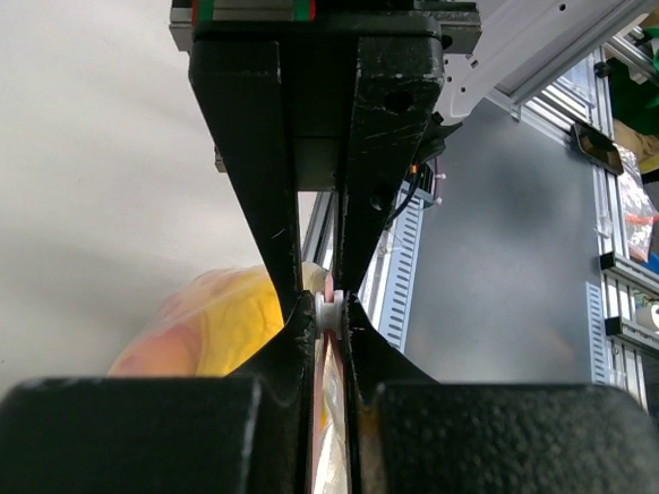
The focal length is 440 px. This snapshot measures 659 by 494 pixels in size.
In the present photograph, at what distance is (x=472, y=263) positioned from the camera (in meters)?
0.627

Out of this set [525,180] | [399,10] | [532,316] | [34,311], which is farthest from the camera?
[525,180]

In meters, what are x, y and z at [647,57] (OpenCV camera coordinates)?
(0.814, -0.486, 1.113)

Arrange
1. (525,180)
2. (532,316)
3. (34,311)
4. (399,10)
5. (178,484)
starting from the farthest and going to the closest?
(525,180)
(532,316)
(34,311)
(399,10)
(178,484)

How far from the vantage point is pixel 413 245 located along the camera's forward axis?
59.3 cm

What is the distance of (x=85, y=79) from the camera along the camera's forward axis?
479mm

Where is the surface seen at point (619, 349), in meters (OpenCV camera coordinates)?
(0.471, 0.166, 0.703)

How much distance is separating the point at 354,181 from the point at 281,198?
0.078 feet

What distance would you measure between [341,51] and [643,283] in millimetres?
878

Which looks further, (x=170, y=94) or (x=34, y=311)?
(x=170, y=94)

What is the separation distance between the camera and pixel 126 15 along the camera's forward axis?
0.529m

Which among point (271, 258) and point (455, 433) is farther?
point (271, 258)

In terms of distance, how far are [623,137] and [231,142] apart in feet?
4.526

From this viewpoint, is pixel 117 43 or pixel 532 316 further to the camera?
pixel 532 316

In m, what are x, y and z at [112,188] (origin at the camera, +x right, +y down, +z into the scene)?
(-0.221, -0.059, 0.451)

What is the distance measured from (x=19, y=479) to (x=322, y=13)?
99mm

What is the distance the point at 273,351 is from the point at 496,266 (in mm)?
610

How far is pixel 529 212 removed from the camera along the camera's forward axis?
28.50 inches

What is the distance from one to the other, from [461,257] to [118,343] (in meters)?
0.443

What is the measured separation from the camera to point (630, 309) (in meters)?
0.752

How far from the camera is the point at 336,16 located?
0.323 feet

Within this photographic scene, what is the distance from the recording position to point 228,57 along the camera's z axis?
0.100 metres

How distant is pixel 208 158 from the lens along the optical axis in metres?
0.510
